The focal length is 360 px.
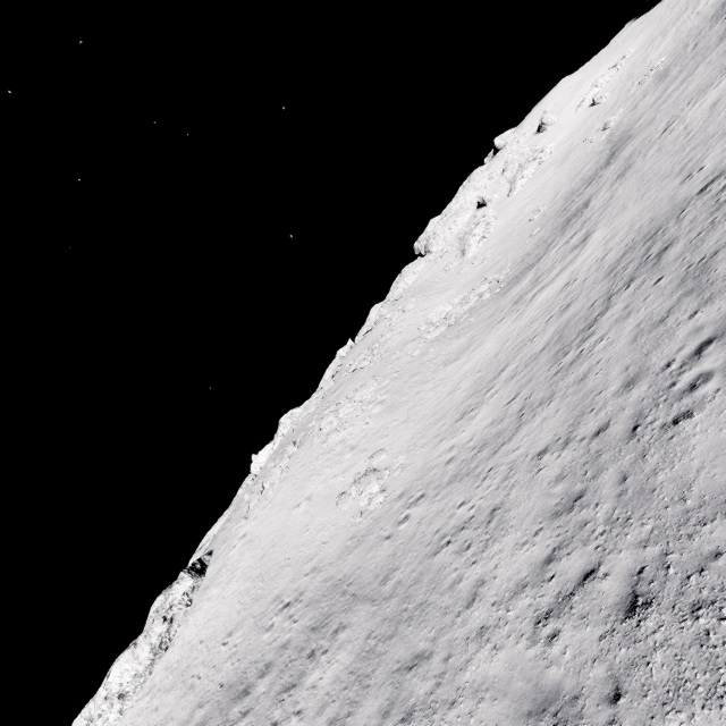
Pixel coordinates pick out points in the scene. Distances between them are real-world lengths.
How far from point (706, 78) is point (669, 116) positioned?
275cm

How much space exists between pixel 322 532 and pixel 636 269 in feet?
66.3

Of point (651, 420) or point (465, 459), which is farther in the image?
point (465, 459)

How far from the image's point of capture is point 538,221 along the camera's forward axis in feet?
137

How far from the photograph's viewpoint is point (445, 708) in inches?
303

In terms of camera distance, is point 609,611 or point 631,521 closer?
point 609,611

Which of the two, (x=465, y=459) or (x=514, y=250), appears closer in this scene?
(x=465, y=459)

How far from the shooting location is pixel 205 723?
50.4 feet

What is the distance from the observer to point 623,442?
29.1ft

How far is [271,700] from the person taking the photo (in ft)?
43.5

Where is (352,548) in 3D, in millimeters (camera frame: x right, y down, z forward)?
(-517, 8901, 17422)

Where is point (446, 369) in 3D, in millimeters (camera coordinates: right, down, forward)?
(5986, 448, 26062)

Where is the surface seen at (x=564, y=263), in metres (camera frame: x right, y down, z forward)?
(12.80, -6.31, 23.08)

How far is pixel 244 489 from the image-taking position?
46031mm

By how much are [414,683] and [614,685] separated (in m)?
5.09

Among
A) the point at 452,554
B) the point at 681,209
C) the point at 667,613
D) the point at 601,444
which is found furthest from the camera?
the point at 681,209

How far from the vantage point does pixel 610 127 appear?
4500cm

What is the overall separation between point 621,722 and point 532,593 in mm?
2841

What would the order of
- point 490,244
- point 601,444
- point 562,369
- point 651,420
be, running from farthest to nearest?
point 490,244 → point 562,369 → point 601,444 → point 651,420

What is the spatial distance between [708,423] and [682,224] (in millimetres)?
10934

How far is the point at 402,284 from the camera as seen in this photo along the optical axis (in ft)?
225

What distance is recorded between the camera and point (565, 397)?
12.5m

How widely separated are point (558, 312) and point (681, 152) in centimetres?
1193
